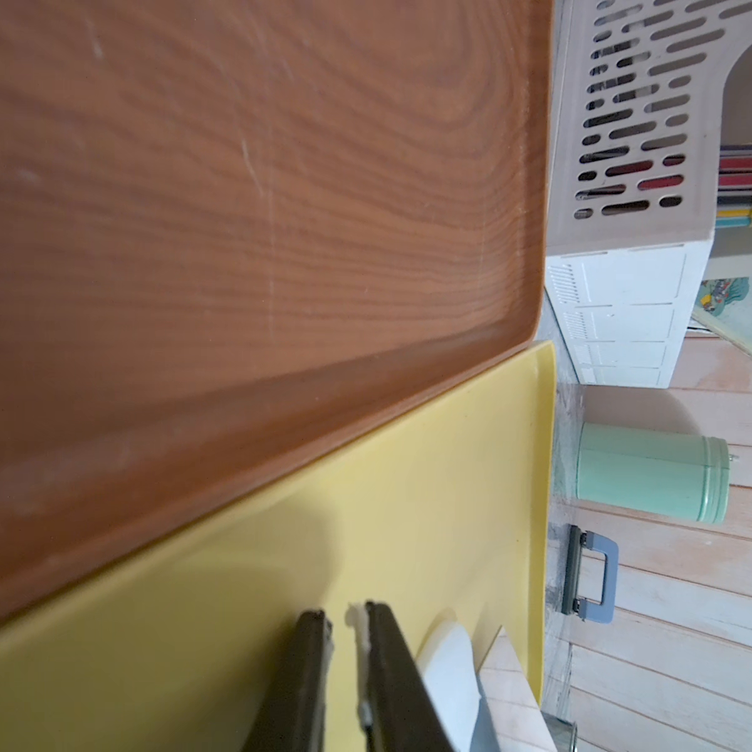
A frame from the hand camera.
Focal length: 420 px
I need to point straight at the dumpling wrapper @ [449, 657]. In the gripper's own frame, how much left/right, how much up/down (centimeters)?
Go 4.1 centimeters to the right and 7.7 centimeters down.
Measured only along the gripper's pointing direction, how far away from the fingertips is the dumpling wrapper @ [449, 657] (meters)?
0.041 meters along the approach axis.
